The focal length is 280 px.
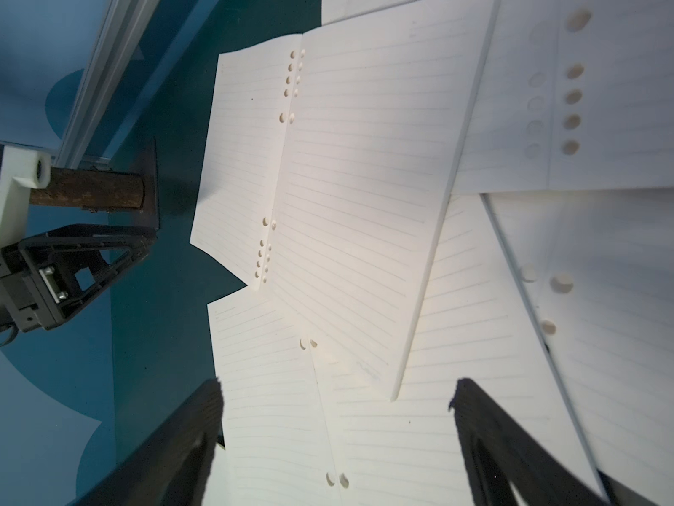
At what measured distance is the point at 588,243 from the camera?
120 millimetres

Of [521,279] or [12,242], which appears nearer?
[521,279]

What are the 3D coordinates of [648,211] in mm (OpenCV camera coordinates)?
(118, -14, 110)

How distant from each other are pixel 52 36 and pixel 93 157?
297 mm

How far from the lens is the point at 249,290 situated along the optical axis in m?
0.279

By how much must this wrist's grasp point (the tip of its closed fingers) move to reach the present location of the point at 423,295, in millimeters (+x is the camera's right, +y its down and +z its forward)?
(51, -25, 70)

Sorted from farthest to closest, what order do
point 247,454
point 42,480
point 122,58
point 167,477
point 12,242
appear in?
point 42,480
point 122,58
point 247,454
point 12,242
point 167,477

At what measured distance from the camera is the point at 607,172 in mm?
115

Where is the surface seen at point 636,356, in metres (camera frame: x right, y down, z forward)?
(0.115, 0.037, 0.113)

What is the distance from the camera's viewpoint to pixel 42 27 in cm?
35.5

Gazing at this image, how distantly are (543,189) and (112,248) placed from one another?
0.325 metres

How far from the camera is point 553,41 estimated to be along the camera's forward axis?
0.124 metres

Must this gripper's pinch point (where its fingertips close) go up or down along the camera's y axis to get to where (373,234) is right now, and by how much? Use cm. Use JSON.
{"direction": "up", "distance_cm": 5.9}

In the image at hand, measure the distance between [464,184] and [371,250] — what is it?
0.066 metres

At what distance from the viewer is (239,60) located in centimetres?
28.6

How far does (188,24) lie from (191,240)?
261 mm

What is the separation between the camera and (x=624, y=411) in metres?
0.116

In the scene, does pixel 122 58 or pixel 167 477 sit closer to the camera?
pixel 167 477

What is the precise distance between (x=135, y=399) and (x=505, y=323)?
63.9cm

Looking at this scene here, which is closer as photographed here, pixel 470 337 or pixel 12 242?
pixel 470 337

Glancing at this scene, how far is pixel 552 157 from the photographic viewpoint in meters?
0.125

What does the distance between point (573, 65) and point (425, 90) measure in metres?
0.066

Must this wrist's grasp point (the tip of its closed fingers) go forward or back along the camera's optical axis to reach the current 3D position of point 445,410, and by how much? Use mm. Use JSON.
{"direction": "forward", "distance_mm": 63}

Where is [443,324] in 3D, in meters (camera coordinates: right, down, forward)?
(0.058, 0.037, 0.159)

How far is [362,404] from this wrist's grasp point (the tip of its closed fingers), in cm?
11.0

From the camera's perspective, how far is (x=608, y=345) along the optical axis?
4.63 inches

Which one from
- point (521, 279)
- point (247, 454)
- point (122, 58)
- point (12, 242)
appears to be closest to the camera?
point (521, 279)
